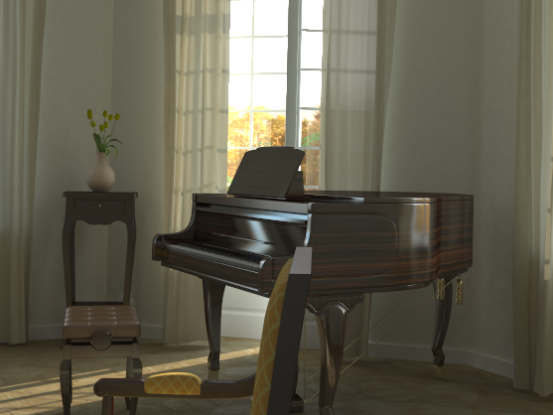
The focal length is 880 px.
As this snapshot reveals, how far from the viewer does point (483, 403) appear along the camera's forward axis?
16.6 ft

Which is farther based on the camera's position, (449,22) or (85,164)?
(85,164)

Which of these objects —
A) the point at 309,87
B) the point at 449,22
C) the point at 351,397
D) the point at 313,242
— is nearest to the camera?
the point at 313,242

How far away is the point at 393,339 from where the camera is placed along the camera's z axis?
6.25 meters

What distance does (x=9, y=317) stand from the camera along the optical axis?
641 cm

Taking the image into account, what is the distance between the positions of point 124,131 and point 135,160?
0.24 meters

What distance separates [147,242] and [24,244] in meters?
0.91

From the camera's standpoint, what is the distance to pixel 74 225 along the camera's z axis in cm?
666

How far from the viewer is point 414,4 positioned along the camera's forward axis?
20.1ft

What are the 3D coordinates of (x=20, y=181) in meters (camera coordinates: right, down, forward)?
(-1.85, -0.19, 6.42)

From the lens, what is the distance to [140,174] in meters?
6.82

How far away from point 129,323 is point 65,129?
9.36ft

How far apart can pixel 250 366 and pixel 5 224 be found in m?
2.06

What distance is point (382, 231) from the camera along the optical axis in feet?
13.9

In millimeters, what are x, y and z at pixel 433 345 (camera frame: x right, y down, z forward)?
(1002, 882, 5645)

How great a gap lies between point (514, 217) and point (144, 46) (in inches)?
124

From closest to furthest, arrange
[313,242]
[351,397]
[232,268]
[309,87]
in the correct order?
[313,242] < [232,268] < [351,397] < [309,87]

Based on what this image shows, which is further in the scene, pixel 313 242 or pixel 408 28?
pixel 408 28

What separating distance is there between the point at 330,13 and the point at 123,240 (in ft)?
7.81

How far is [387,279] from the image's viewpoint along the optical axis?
14.0ft

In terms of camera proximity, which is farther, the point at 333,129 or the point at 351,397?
the point at 333,129

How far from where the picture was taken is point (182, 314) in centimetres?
657

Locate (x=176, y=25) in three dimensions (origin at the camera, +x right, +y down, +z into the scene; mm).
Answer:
(-746, -1355, 6510)
